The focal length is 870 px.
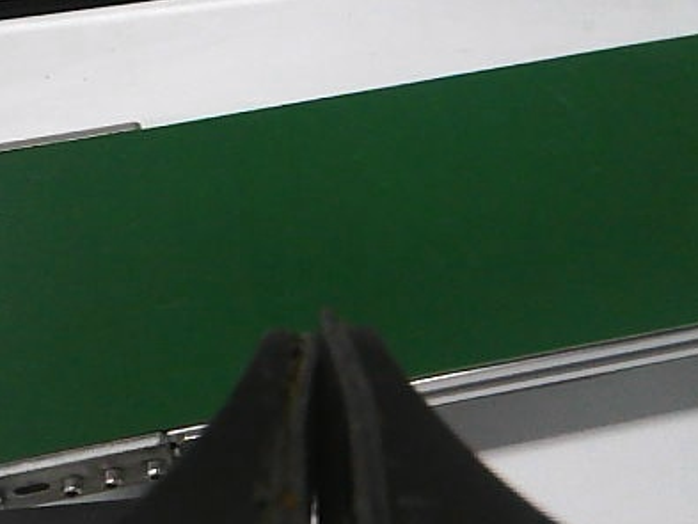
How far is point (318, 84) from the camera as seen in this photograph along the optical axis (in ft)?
1.655

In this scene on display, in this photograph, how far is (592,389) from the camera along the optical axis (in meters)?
0.355

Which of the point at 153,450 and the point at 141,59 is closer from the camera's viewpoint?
the point at 153,450

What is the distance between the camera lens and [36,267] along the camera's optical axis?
34.9 centimetres

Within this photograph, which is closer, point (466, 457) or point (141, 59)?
point (466, 457)

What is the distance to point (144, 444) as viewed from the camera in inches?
12.01

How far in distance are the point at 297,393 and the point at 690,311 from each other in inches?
10.65

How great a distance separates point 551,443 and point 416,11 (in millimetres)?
287

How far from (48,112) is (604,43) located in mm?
331

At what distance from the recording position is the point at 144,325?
33.3 centimetres

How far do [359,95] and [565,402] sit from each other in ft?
0.536

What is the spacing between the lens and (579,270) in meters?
0.345

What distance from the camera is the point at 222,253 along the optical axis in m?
0.352

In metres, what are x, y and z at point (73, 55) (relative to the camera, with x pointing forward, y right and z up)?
(0.522, -0.169, 0.127)

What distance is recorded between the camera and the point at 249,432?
0.088m

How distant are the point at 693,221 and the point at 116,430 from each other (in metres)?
0.237

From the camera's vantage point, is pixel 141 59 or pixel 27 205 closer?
pixel 27 205

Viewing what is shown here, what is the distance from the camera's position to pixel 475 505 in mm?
75

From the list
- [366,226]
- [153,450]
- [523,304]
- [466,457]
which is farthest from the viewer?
[366,226]

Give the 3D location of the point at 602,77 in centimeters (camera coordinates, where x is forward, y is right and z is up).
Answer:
(40.5, 11.8, 8.6)

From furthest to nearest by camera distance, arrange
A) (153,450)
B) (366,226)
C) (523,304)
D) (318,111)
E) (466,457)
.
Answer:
(318,111)
(366,226)
(523,304)
(153,450)
(466,457)

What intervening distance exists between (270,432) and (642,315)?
27.1 centimetres

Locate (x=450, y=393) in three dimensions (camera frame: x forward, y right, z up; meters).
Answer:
(0.328, 0.037, -0.048)
